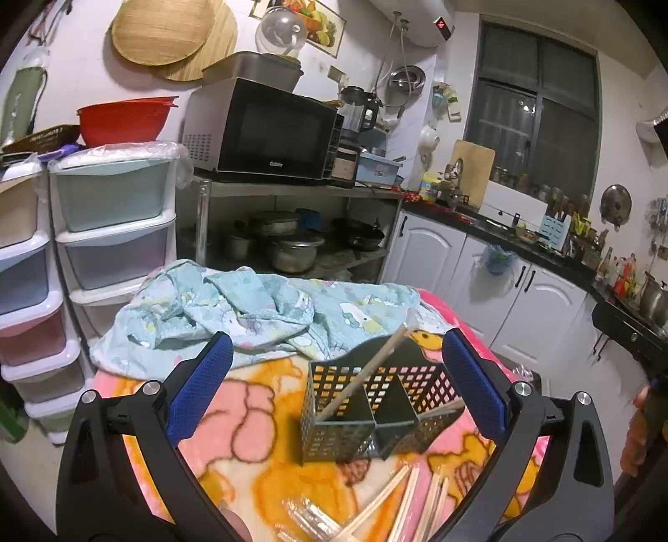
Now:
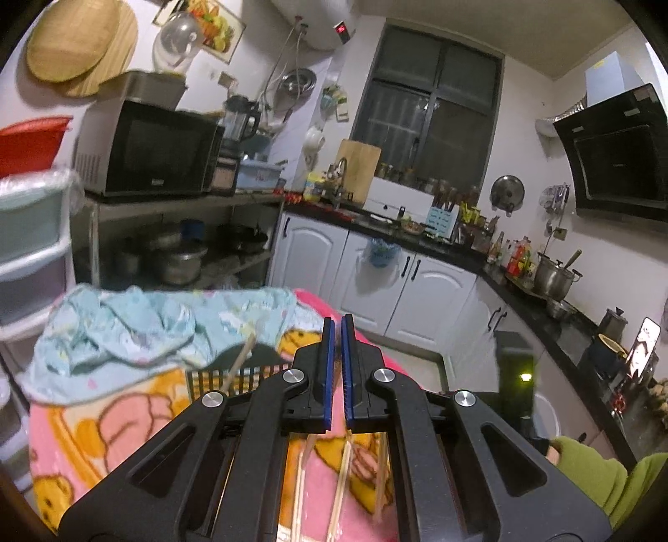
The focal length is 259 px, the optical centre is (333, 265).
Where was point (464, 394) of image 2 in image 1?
on the gripper
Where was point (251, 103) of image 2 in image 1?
[368, 94]
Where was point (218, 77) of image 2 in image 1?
[327, 71]
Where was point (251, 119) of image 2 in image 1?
[369, 111]
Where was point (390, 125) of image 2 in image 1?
[501, 126]
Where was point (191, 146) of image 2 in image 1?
[311, 132]
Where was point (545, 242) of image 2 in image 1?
[649, 262]
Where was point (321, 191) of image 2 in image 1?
[437, 192]
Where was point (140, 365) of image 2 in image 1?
[244, 349]
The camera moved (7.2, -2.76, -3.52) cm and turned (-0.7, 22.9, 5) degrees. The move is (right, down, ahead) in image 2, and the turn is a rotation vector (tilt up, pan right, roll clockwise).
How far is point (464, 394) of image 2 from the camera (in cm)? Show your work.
In image 1: it moves with the camera, so can't triangulate
Depth by eye ≈ 6.1 cm
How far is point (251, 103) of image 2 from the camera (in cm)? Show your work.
In image 1: (368, 94)
Lens distortion: too large to triangulate
Depth by eye ≈ 89.8 cm
